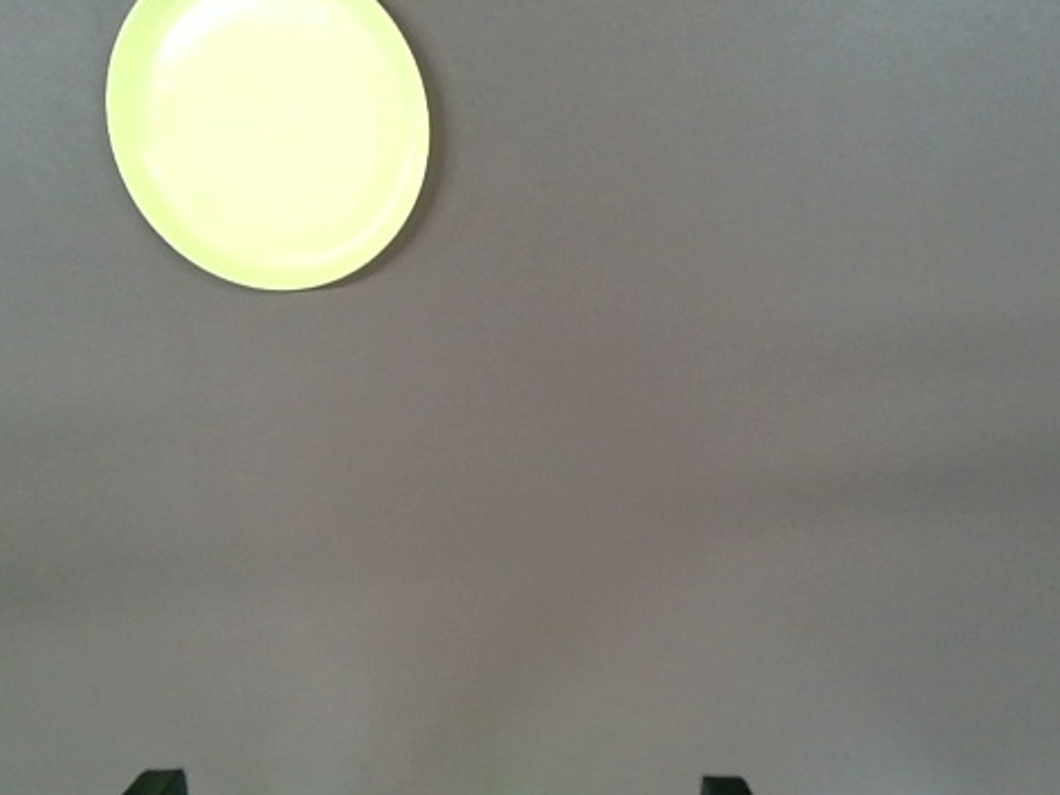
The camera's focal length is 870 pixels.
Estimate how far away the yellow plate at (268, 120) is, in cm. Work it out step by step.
Physical size ≈ 18.5 cm
Opposite edges: (108, 116), (427, 116)
Apparent size = 427 − 108 = 319 px
Distance = focal length × physical size ÷ apparent size = 870 × 18.5 ÷ 319 = 50.5 cm
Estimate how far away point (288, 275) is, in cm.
53.9
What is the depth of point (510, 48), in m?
0.501
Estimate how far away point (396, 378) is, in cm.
57.3
